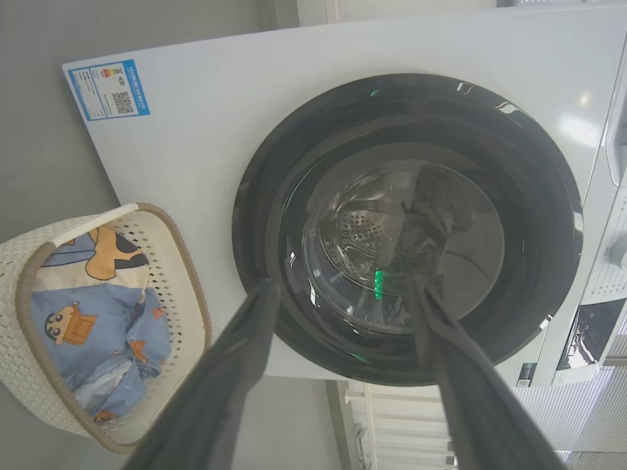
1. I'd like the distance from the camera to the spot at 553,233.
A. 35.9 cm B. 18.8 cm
A
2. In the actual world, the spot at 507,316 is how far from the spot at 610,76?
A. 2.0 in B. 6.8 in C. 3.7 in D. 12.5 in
D
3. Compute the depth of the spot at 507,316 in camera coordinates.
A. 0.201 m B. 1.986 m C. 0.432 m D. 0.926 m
C
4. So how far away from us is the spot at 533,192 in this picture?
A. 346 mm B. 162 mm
A
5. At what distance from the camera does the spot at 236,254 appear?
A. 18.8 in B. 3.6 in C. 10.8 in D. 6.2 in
A
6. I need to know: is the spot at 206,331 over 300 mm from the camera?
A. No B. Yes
B
